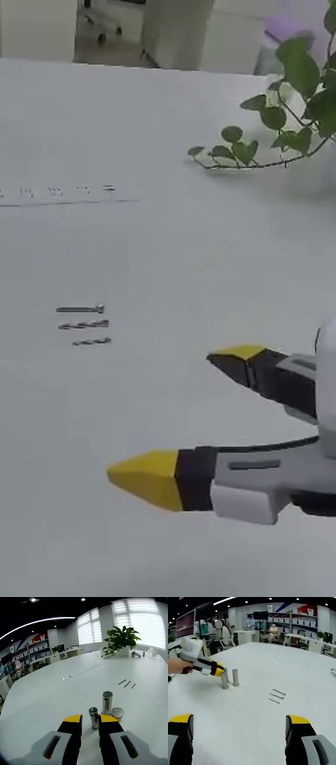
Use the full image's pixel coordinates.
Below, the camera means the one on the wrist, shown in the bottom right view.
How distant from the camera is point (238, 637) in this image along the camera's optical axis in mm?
3438

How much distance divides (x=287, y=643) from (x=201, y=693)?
478.4 centimetres

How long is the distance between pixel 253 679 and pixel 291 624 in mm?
5121

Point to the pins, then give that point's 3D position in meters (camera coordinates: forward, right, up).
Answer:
(225,680), at (0.326, -0.093, 0.001)

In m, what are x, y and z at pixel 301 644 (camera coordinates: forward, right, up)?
(3.863, 2.447, 1.670)

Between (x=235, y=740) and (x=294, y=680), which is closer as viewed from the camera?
(x=235, y=740)

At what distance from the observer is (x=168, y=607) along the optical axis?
2.045 m

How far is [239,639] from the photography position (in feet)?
11.307

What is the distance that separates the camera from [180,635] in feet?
2.048

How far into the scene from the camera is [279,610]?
13.927 ft

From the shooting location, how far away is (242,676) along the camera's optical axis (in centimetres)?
42.2

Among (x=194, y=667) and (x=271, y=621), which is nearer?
(x=194, y=667)

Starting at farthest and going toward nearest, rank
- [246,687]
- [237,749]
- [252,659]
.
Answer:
[252,659] → [246,687] → [237,749]

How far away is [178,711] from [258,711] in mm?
249

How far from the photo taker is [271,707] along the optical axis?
0.272m

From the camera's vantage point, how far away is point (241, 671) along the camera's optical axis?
466mm

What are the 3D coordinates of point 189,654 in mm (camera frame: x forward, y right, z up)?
(240, -189, 81)

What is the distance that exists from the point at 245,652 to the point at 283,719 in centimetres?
63.3
